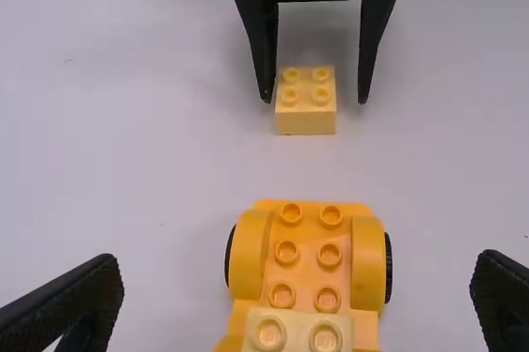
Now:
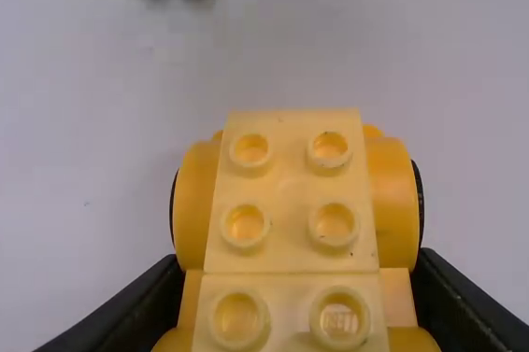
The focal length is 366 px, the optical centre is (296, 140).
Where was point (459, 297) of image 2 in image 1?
on the gripper
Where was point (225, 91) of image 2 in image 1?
[262, 145]
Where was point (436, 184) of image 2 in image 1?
[409, 215]
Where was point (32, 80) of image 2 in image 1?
[124, 135]
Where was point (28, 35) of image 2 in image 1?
[118, 100]
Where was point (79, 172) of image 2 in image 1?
[163, 202]
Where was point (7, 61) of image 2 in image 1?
[105, 120]
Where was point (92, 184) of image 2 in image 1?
[172, 211]
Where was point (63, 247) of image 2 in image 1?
[156, 253]
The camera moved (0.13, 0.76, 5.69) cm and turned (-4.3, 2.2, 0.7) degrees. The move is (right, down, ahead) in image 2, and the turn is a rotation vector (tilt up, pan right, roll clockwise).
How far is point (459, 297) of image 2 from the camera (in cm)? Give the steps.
In image 1: it moves with the camera, so can't triangulate
Depth ≈ 6.7 cm
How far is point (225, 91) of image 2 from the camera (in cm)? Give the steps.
In image 1: (262, 145)
Lens distortion: small
Without the rotation = (262, 145) rotated by (4.3, -2.2, -0.7) degrees = (248, 118)
Shift in y = 118 - 91 = 27 px
Pixels from centre = 118 - 140 = -22 px
Depth = (focal length * move down - pixels from centre * move ahead) / shift = (366 * 0.76 - (-22) * 5.69) / 27 = (278.16 - (-125.18)) / 27 = 403.34 / 27 = 14.9 cm
